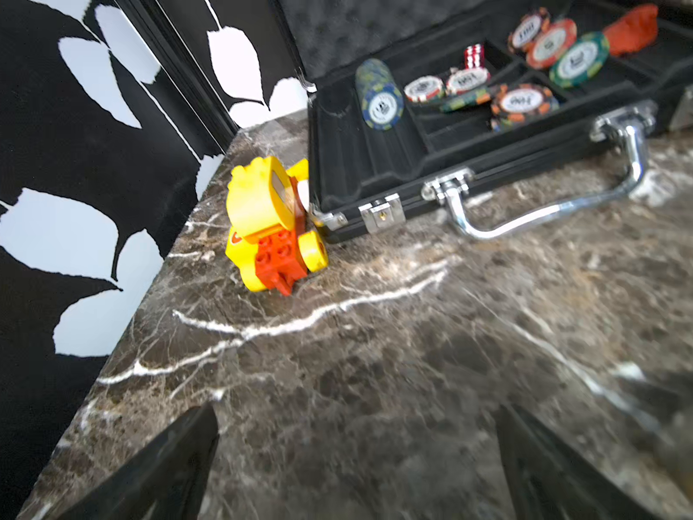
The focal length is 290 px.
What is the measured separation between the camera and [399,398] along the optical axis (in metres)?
0.15

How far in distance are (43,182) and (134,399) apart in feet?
0.67

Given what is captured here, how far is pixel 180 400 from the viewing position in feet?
0.65

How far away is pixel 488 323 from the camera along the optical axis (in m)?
0.16

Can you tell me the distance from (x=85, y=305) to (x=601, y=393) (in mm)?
392

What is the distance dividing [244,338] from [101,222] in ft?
0.72

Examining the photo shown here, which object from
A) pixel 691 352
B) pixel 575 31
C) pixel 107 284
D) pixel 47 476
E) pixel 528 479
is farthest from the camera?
pixel 107 284

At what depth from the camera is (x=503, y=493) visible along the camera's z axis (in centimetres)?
11.7

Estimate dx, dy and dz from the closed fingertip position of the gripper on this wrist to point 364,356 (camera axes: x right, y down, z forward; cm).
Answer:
(0.8, 0.4, 7.5)

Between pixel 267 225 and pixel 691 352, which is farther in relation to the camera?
pixel 267 225

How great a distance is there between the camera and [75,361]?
0.27 m

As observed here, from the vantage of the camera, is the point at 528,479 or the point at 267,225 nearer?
the point at 528,479

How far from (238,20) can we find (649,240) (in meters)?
0.46

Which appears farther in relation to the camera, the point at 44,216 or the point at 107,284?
the point at 107,284

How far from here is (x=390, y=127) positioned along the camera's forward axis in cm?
27.4

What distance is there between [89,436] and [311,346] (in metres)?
0.17

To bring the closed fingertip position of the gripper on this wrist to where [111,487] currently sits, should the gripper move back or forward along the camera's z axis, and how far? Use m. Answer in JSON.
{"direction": "back", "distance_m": 0.032}

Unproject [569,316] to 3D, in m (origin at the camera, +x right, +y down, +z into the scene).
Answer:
(0.113, 0.027, 0.144)

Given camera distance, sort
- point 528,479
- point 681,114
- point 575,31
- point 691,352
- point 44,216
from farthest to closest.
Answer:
1. point 44,216
2. point 575,31
3. point 681,114
4. point 691,352
5. point 528,479

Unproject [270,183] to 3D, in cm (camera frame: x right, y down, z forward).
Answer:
(-5.1, -4.8, 19.6)

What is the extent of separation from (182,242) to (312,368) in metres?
0.22

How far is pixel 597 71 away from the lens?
21.8cm

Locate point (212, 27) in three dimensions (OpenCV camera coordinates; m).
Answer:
(-0.173, -0.281, 0.374)

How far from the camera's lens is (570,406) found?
125 mm

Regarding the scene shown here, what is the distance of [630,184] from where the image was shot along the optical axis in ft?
0.54

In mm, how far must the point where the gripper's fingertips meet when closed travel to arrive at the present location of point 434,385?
68

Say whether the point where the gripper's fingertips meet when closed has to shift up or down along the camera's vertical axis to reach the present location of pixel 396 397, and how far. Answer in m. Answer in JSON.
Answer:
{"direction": "down", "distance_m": 0.019}
